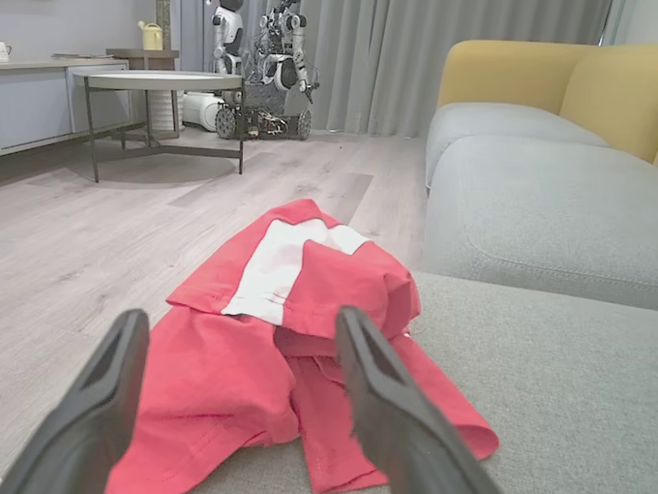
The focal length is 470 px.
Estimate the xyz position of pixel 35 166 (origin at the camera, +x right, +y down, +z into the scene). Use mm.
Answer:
(-1512, -432, 2246)

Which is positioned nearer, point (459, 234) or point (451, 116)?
point (459, 234)

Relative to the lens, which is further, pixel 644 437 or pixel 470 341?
pixel 470 341

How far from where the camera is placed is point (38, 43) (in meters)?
2.397

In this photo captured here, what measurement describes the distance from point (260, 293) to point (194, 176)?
84.83 inches

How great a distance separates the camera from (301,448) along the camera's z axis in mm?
283

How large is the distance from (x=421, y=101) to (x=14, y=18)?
277.4cm

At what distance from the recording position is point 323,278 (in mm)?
281

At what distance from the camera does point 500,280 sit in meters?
0.725

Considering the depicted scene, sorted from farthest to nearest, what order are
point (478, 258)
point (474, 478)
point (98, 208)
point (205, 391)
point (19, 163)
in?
point (19, 163), point (98, 208), point (478, 258), point (205, 391), point (474, 478)

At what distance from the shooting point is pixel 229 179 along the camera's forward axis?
229.2 centimetres

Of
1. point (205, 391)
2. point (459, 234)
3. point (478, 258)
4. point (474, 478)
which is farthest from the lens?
point (459, 234)

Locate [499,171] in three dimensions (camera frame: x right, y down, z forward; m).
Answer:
(0.370, -0.163, 1.143)

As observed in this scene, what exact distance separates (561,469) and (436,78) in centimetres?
376.3

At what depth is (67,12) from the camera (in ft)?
8.441

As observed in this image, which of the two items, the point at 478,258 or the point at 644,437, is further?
the point at 478,258

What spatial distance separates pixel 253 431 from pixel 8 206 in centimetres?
188.4

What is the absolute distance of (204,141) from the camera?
318.7 centimetres

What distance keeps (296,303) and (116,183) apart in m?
2.052

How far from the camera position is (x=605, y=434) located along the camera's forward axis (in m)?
0.322

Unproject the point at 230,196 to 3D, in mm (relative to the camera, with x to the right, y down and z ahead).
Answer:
(-428, -223, 2047)

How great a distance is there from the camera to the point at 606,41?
334.8 centimetres

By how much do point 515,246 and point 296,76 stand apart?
117.94 inches
